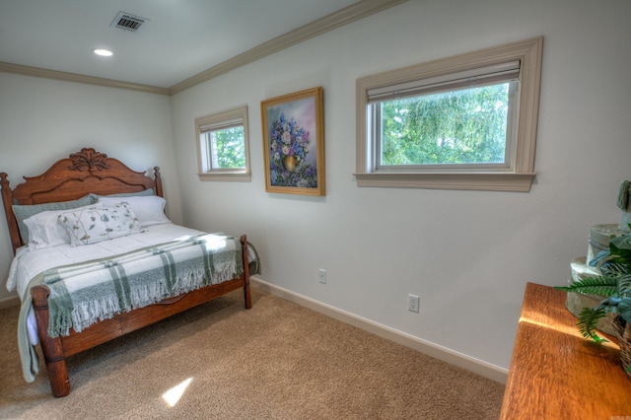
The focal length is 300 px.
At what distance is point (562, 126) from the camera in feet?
4.76

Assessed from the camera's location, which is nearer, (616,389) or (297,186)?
(616,389)

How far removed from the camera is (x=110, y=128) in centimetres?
349

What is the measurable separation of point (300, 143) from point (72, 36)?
1.90m

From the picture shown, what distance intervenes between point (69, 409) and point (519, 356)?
2.21 metres

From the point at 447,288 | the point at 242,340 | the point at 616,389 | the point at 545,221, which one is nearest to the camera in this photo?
the point at 616,389

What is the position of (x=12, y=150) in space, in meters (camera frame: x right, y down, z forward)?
(-2.91, -0.57, 2.92)

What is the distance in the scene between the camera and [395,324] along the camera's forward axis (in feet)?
7.19

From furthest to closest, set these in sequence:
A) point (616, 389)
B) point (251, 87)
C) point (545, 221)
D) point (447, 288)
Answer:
point (251, 87) → point (447, 288) → point (545, 221) → point (616, 389)

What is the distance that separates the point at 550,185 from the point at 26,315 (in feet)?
9.32

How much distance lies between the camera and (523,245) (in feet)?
5.30

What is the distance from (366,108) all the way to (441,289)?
4.22ft

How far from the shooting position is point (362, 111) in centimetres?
210

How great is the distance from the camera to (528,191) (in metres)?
1.57

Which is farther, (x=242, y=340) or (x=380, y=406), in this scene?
(x=242, y=340)

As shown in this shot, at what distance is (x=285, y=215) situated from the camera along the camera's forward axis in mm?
2809

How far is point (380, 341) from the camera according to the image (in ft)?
7.27

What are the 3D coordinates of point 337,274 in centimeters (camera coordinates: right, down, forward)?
(18, 53, 250)

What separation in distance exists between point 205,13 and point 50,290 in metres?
1.96

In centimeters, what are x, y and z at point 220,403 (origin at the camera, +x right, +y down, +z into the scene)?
(-53, 108, 169)

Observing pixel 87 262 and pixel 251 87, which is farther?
pixel 251 87

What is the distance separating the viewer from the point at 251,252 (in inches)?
112

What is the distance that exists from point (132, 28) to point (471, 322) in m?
3.07
